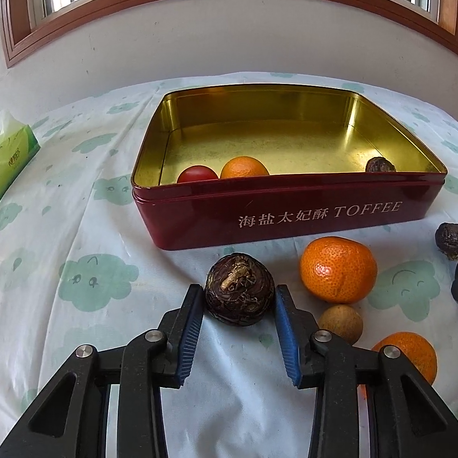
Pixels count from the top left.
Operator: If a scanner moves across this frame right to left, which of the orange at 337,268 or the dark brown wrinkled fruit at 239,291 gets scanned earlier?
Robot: the orange
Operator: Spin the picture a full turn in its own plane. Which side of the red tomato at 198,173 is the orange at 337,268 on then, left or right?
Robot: right
